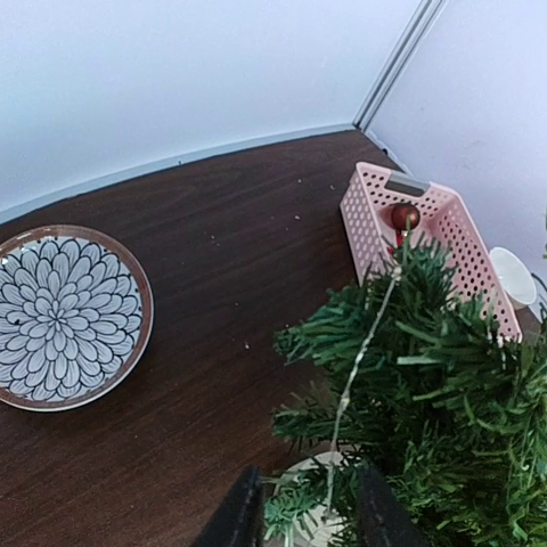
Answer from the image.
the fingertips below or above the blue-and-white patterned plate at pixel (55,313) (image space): below
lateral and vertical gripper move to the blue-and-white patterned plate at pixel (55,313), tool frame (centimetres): left 26; down 8
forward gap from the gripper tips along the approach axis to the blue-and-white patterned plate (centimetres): 23
